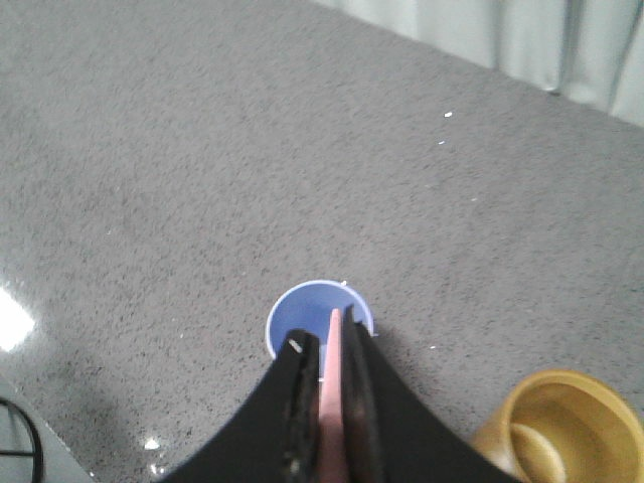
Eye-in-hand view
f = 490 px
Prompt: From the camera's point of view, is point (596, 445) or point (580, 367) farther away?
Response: point (580, 367)

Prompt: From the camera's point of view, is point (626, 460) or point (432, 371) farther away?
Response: point (432, 371)

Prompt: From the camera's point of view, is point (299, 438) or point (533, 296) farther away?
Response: point (533, 296)

